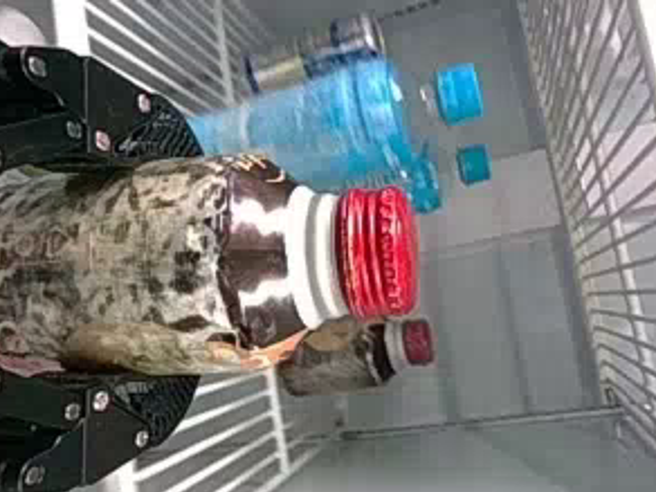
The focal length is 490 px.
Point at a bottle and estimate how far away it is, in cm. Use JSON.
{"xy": [144, 263], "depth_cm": 13.0}
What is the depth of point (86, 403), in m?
0.123
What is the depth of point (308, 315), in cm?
14.0
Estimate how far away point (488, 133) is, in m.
0.544
